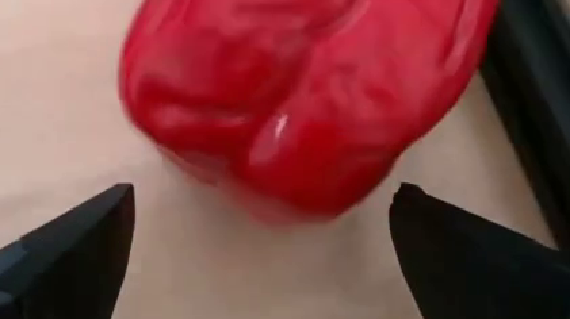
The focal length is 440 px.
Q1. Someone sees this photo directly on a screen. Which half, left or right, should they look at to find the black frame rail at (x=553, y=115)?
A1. right

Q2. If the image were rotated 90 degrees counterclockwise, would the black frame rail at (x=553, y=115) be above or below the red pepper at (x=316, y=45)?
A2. above

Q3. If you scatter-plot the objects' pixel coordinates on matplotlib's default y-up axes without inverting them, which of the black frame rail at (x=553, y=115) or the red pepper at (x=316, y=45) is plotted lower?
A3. the red pepper

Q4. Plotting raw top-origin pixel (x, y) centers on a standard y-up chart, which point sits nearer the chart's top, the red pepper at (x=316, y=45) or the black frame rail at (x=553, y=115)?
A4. the black frame rail

